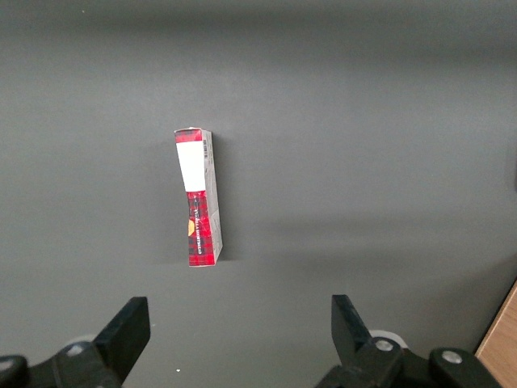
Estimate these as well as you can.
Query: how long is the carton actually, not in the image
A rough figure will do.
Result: 21 cm
